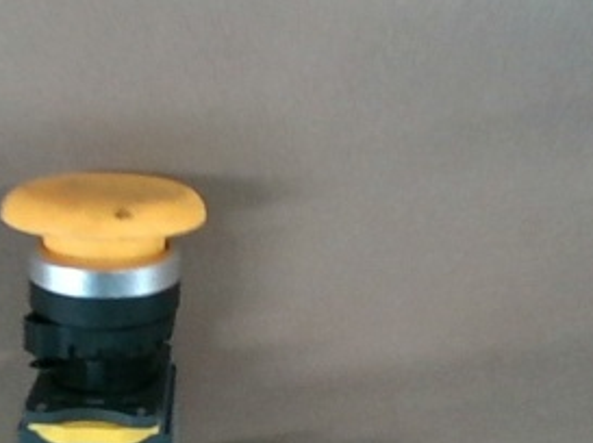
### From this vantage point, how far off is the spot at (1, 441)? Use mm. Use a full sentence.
The distance between the lens and the spot at (1, 441) is 187 mm.

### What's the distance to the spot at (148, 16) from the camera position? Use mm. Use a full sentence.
The distance between the camera and the spot at (148, 16) comes out to 169 mm.

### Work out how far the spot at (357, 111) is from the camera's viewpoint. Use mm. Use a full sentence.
The depth of the spot at (357, 111) is 178 mm.

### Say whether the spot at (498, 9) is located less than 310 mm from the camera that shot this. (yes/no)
yes

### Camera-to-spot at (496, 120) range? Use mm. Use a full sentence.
The camera is separated from the spot at (496, 120) by 182 mm.

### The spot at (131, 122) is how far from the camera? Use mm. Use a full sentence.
The camera sees the spot at (131, 122) at a depth of 174 mm.

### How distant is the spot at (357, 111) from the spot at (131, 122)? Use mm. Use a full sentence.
From the spot at (131, 122) to the spot at (357, 111) it is 47 mm.

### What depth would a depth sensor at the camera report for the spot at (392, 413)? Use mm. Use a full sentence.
The estimated depth of the spot at (392, 413) from the camera is 196 mm.

